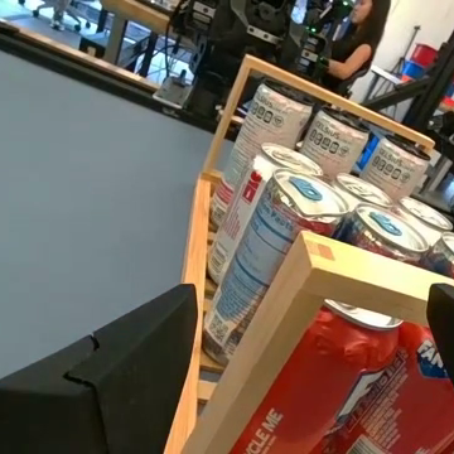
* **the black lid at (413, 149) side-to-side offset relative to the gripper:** right 13.4 centimetres
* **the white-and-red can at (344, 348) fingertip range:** 8.0 centimetres
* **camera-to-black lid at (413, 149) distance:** 42.8 centimetres
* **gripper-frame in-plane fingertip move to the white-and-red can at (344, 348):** right 2.0 centimetres / down 5.5 centimetres
